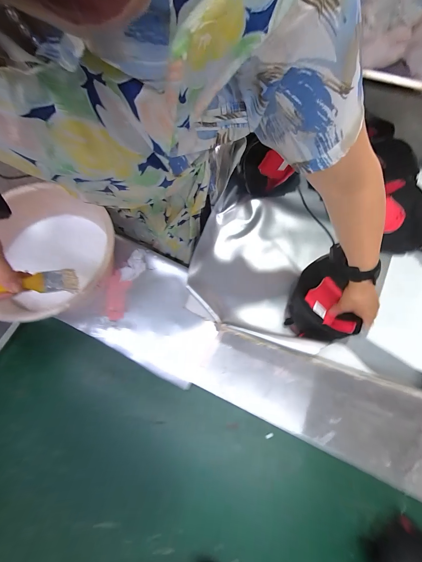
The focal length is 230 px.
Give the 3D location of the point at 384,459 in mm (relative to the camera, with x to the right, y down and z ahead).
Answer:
(371, 382, 498)

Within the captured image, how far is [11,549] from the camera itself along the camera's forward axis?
419 millimetres

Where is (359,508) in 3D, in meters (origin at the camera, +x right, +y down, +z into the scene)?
(0.310, 0.477, 0.487)

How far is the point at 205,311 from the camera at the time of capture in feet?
1.86

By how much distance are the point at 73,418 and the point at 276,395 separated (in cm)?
48.7

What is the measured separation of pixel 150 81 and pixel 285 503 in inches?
27.83

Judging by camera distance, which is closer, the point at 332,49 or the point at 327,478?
the point at 332,49

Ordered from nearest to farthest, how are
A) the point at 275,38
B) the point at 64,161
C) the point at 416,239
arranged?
1. the point at 275,38
2. the point at 64,161
3. the point at 416,239

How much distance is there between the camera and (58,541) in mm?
440

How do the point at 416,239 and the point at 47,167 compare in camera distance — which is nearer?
the point at 47,167

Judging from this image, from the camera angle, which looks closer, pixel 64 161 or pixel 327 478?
pixel 64 161

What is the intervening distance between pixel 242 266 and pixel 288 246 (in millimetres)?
140

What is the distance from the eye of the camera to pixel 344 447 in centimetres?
50.7

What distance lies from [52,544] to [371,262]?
0.78m

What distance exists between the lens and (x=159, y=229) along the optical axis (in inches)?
24.57

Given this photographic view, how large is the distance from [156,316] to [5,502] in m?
0.45

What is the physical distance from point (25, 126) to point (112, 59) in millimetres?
128

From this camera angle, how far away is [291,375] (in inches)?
21.28

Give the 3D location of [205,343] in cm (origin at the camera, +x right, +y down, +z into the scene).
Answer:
(-1.3, 14.9, 55.0)

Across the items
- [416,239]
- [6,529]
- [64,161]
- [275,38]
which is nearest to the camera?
[275,38]

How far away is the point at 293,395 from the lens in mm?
528

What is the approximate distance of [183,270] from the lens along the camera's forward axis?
609 millimetres

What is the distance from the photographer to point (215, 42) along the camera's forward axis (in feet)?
0.51
